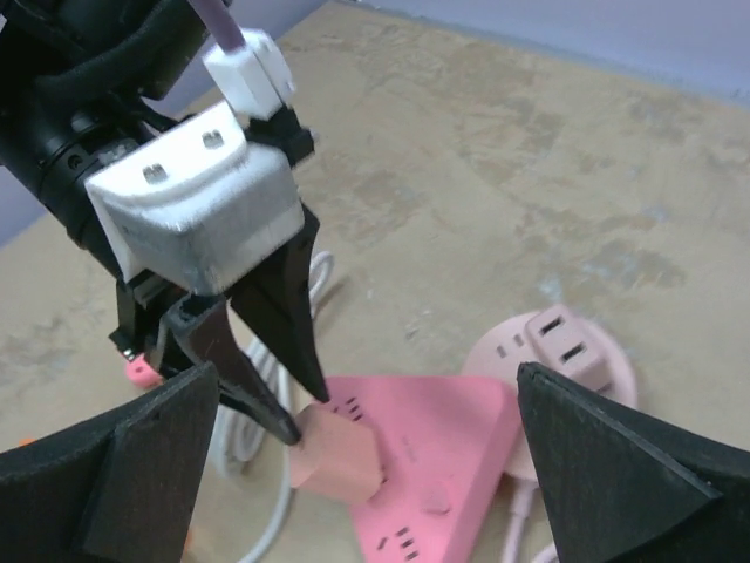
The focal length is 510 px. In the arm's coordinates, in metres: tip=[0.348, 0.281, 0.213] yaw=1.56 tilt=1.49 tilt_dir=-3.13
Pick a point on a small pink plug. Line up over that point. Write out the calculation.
Small pink plug: pixel (335, 469)
Spot straight below the gripper: (451, 511)
Error right in the picture: about -0.052 m
Error up in the picture: about 0.017 m
Picture right, in the arm's axes = (cos(yaw), sin(yaw)) = (cos(1.56), sin(1.56)) = (0.011, 1.000)
Picture up, in the arm's axes = (-sin(yaw), cos(yaw)) = (-1.000, 0.011)
Move = error right * picture right + error up * picture up = -0.052 * (0.011, 1.000) + 0.017 * (-1.000, 0.011) = (-0.018, -0.052) m
Goal = tip + move = (0.348, 0.281) + (-0.018, -0.052) = (0.330, 0.229) m
Length of the move = sqrt((-0.018)^2 + (-0.052)^2) = 0.055 m
Already lined up (within 0.02 m)? 0.055 >= 0.02, so no
